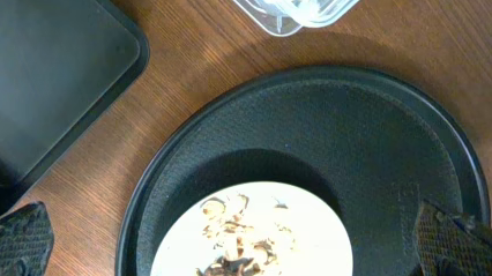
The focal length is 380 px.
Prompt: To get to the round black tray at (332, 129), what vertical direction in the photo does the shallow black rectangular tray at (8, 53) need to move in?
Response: down

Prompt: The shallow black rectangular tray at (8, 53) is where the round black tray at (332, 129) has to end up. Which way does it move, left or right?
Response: left

